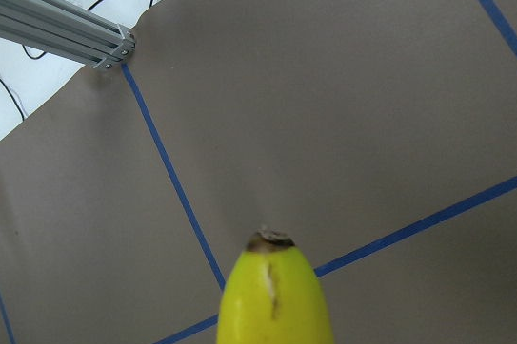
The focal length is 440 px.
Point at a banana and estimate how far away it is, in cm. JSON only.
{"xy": [274, 334], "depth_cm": 13.3}
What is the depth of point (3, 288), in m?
0.714
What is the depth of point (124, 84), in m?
0.608
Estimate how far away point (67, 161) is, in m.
0.656
